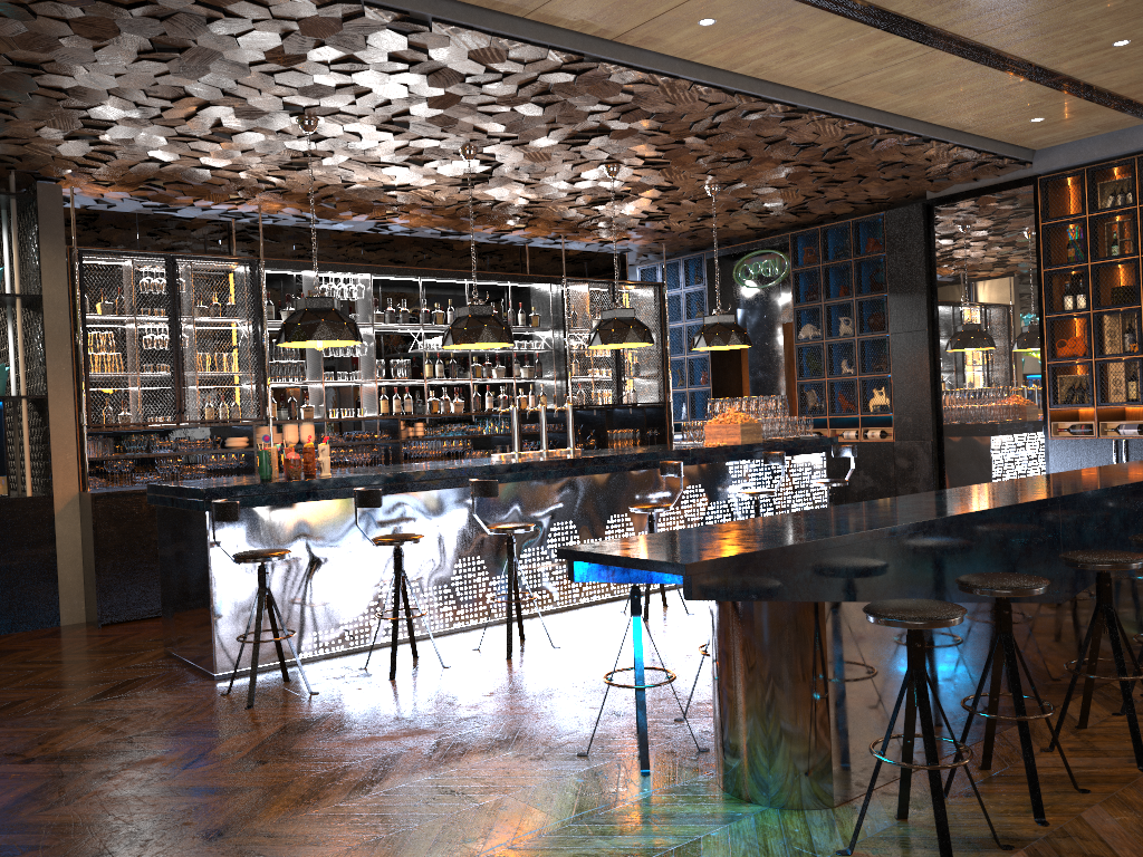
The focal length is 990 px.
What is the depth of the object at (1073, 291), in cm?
939.9
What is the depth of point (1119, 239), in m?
8.842
